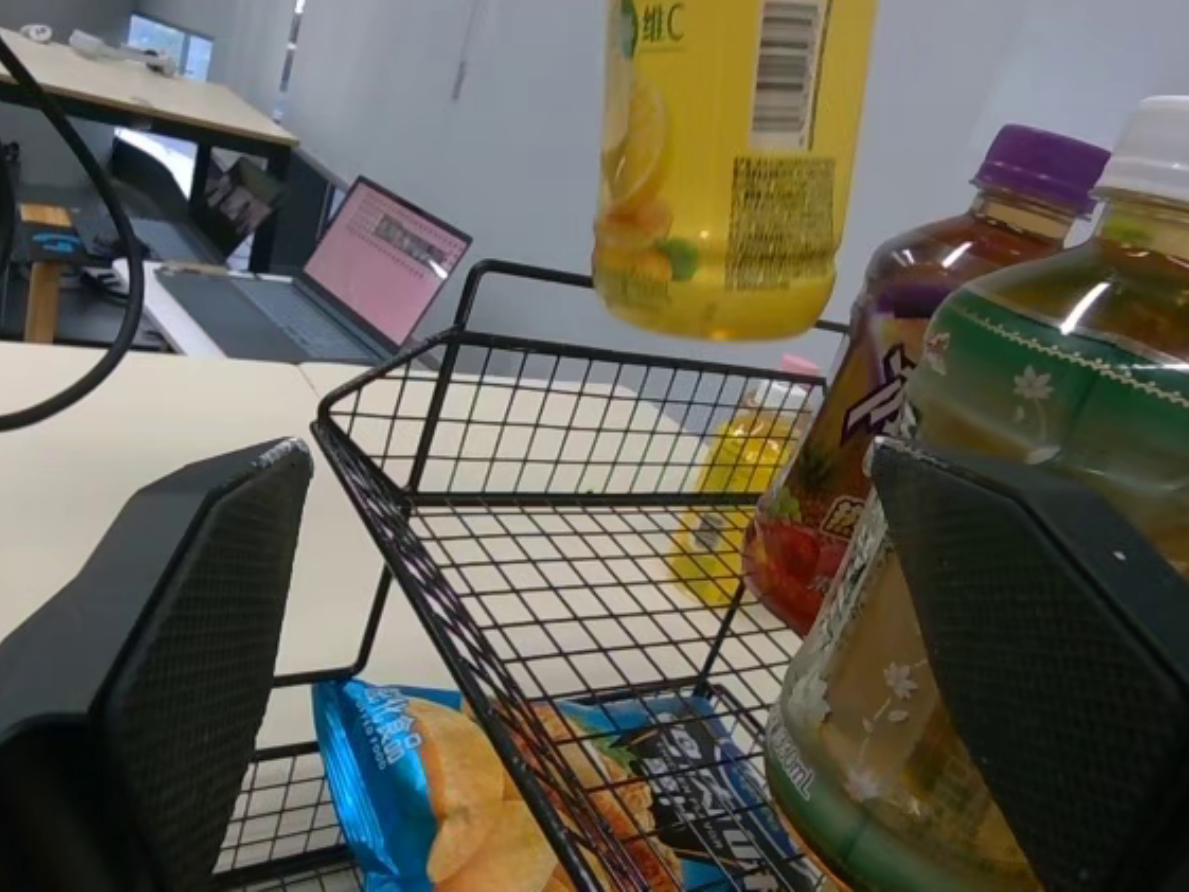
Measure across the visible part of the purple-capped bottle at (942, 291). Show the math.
True size: about 14.8 cm
Edges: (748, 580), (1049, 133)
Size in pixels = sqrt((1049 - 748)^2 + (580 - 133)^2) = 539 px
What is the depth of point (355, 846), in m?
0.248
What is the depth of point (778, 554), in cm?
24.7
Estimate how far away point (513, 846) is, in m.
0.233
